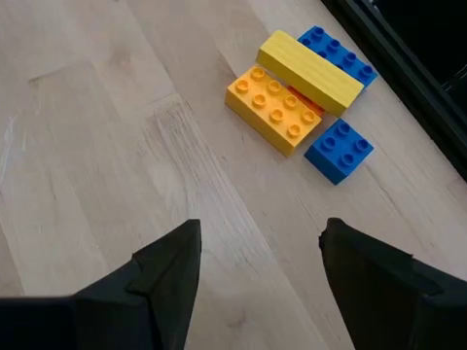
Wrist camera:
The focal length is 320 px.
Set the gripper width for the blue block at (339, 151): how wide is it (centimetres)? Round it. The span of the blue block at (339, 151) from edge to edge is 4 cm.
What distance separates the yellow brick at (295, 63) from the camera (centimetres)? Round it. Measured from the camera, the yellow brick at (295, 63) is 21 cm away.
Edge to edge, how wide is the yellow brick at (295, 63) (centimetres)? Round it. The estimated width of the yellow brick at (295, 63) is 3 cm.
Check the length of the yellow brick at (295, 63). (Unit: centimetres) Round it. From one end to the other, the yellow brick at (295, 63) is roughly 7 cm.
